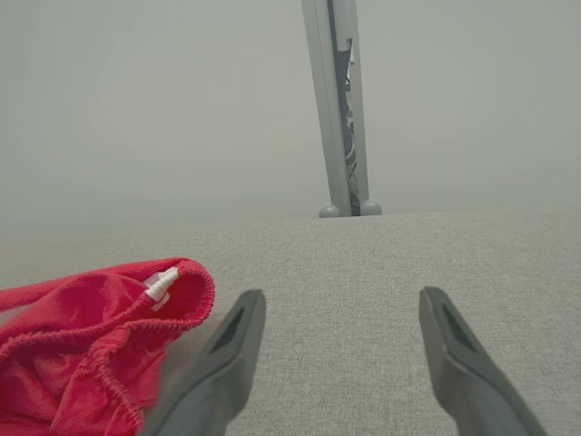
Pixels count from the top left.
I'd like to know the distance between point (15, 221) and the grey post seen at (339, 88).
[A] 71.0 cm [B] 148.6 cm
A
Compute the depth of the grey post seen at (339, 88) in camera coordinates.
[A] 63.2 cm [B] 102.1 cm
A
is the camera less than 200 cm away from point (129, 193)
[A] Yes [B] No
A
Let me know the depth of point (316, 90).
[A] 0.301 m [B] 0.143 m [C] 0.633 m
C
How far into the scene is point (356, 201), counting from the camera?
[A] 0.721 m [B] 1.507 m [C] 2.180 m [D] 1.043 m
A
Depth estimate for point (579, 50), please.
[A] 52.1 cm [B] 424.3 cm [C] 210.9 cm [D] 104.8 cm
A
